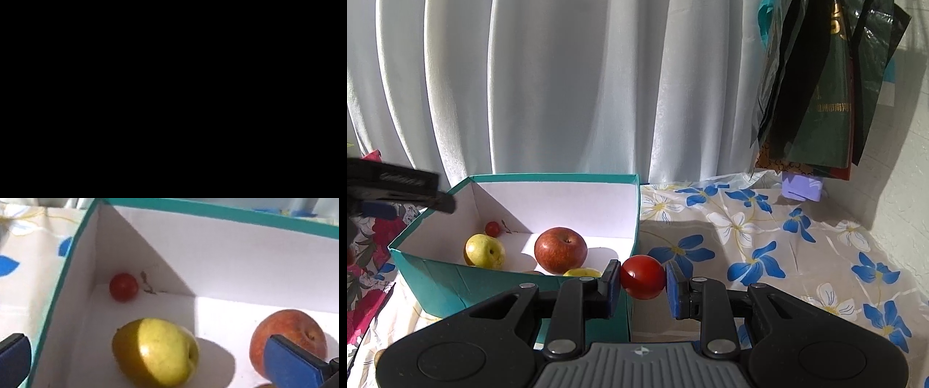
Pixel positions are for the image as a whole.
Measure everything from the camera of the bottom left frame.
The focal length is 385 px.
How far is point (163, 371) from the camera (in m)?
0.260
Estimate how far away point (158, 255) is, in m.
0.360
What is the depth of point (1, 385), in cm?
10.8
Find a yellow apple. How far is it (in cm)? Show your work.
Location: (156, 358)
Opposite edges: (112, 353), (198, 355)
Apparent size = √((198 − 112)² + (355 − 353)²) = 86 px
Physical size ≈ 6.4 cm
Depth = focal length × physical size ÷ apparent size = 385 × 6.4 ÷ 86 = 28.7 cm
